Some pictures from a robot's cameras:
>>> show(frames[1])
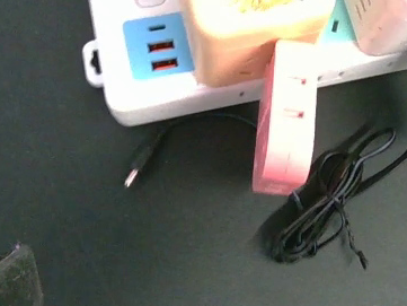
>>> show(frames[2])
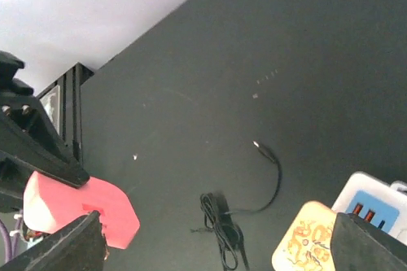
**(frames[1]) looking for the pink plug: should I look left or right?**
right

